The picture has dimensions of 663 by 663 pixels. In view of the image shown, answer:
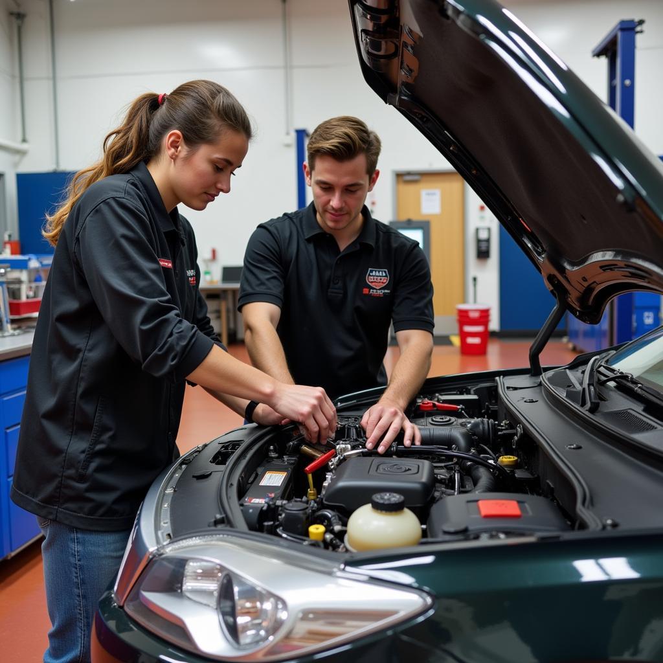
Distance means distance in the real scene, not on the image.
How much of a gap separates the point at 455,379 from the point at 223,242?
22.4 ft

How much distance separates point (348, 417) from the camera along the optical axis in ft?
5.49

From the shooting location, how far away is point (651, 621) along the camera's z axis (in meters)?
0.77

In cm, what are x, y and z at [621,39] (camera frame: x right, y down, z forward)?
(187, -188, 396)

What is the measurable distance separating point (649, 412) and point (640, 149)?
63 centimetres

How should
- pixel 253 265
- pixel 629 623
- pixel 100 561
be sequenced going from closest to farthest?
1. pixel 629 623
2. pixel 100 561
3. pixel 253 265

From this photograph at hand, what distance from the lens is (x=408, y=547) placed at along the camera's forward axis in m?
0.84

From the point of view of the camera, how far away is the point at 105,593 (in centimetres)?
106

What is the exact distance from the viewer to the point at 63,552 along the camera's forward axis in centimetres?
129

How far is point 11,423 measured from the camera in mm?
2521

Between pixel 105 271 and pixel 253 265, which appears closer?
pixel 105 271

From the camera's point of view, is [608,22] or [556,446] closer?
[556,446]

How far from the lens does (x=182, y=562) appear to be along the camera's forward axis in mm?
916

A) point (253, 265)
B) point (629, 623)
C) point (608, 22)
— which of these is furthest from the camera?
point (608, 22)

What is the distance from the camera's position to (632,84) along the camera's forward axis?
4.01 metres

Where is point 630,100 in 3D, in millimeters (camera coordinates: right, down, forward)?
(1968, -1517, 4035)

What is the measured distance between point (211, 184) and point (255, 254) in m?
0.70

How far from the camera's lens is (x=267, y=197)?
8312 millimetres

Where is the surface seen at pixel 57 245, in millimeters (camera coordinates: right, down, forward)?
(-570, -180, 1275)

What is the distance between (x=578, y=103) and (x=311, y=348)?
1.27m

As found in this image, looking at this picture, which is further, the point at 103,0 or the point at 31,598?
the point at 103,0

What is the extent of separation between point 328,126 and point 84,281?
93cm

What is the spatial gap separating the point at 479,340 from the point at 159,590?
244 inches
